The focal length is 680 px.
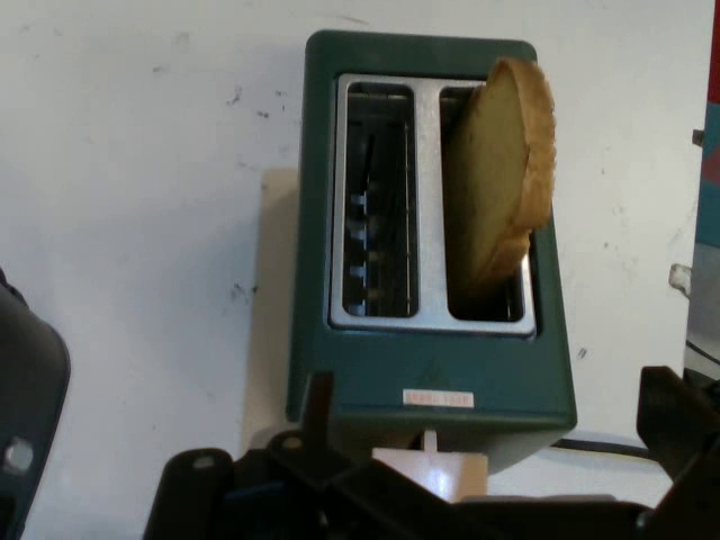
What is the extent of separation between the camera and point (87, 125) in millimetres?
517

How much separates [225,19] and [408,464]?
42.4 cm

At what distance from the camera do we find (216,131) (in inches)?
20.63

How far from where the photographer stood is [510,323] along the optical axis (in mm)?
300

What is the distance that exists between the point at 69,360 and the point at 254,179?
179mm

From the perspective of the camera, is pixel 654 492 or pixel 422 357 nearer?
pixel 422 357

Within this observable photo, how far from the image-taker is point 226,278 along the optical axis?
0.474 m

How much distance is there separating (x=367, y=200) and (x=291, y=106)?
15.5 centimetres

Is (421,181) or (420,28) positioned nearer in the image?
(421,181)

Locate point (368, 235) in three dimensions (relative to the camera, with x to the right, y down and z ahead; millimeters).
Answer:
(5, -21, 415)

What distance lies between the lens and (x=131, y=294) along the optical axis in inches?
18.26

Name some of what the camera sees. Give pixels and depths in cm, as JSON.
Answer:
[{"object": "bread", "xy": [506, 169], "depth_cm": 30.5}, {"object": "toaster", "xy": [339, 225], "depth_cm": 31.4}, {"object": "lever", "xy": [434, 470], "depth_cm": 29.1}]

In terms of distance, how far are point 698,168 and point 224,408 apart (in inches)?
16.00

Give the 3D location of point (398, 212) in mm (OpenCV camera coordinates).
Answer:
(21, -32, 380)

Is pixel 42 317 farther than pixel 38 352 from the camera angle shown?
Yes

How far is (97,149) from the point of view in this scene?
50.9 cm

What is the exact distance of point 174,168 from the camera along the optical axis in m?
0.508

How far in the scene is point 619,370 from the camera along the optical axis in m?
0.468
